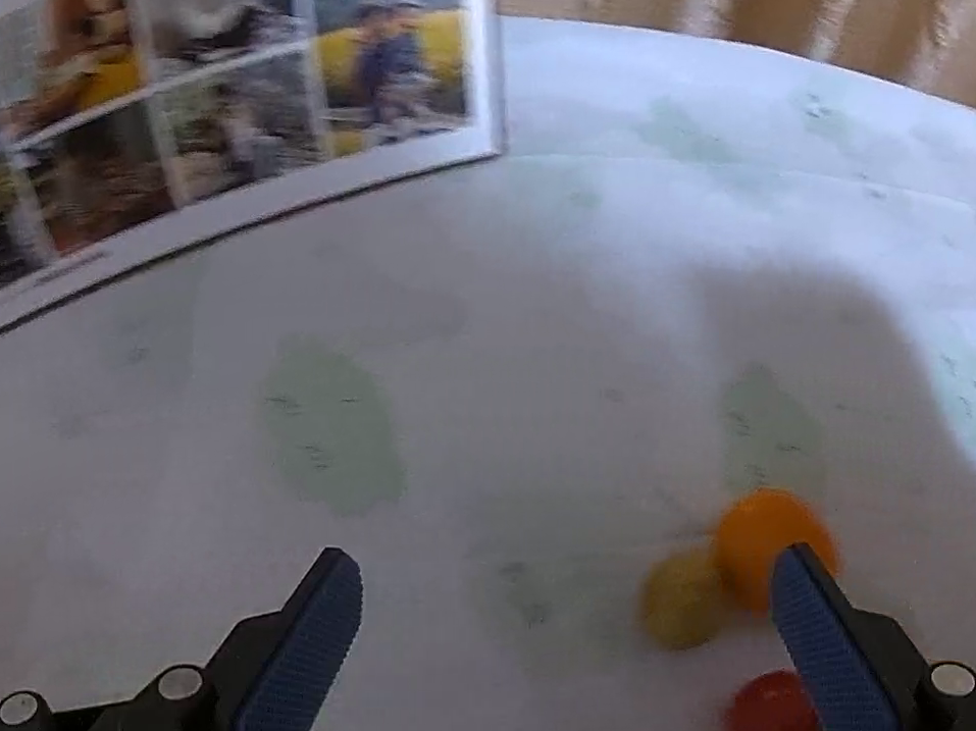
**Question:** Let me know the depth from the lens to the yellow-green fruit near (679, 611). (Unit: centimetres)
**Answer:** About 16.2 cm.

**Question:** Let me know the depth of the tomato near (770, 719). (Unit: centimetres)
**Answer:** About 14.5 cm.

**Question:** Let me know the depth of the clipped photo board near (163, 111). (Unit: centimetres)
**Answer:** About 18.9 cm.

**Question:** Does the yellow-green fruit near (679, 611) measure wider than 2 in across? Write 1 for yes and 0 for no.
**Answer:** 0

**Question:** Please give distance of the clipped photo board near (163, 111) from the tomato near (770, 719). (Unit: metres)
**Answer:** roughly 0.290 m

